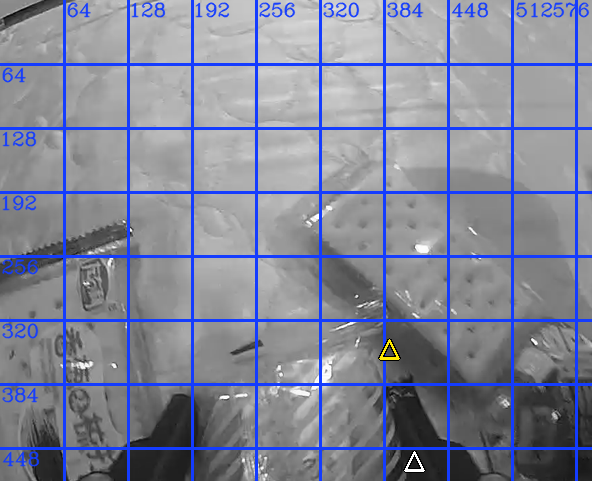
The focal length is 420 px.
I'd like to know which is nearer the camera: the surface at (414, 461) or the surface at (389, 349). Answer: The surface at (414, 461)
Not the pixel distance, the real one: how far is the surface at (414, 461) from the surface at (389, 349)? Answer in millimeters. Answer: Around 33 mm
